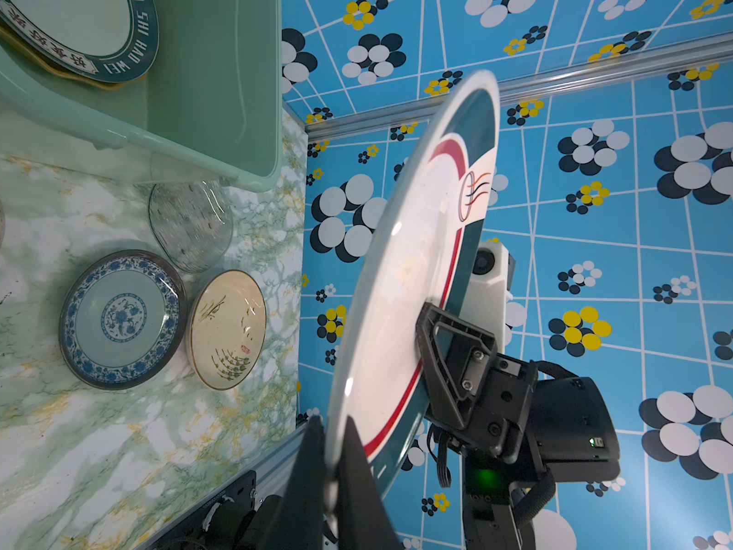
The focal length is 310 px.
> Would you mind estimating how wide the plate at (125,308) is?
The real width of the plate at (125,308) is roughly 145 millimetres.
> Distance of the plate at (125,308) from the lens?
The camera sees the plate at (125,308) at a depth of 371 millimetres.
